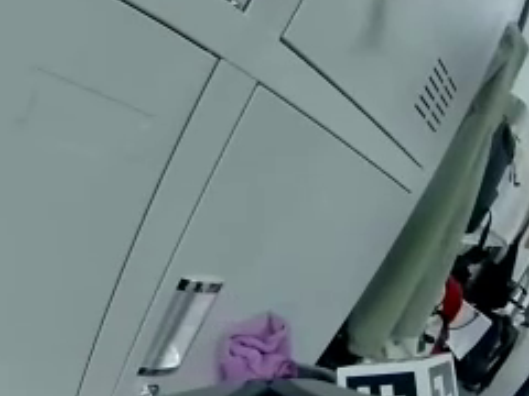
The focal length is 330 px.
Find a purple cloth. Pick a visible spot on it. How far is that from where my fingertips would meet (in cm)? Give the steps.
Where the fingertips would meet: pixel (288, 373), depth ≈ 11.0 cm
Purple cloth: pixel (252, 348), depth ≈ 30.2 cm
Forward = object depth − fingertip depth = 30.2 − 11.0 = 19.2 cm
Right of the fingertips ≈ -2.1 cm
Down from the fingertips ≈ 6.7 cm
Straight-line distance = √(forward² + right² + down²) = √(19.2² + (-2.1)² + 6.7²) = 20.4 cm
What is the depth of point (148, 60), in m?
0.160
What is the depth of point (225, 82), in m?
0.191
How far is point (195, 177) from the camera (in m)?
0.210
